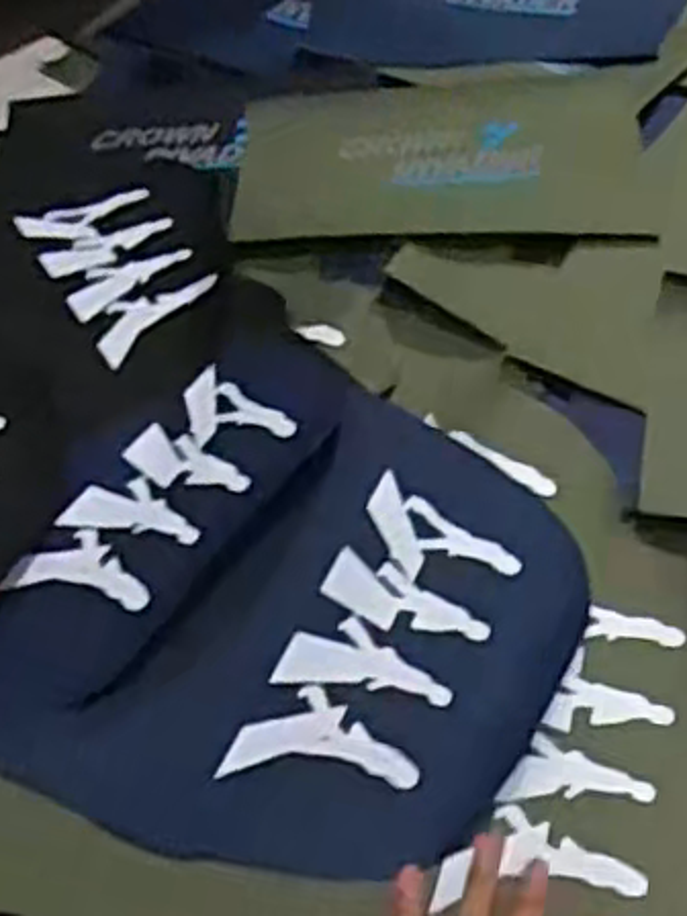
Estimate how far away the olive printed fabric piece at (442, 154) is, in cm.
95.1
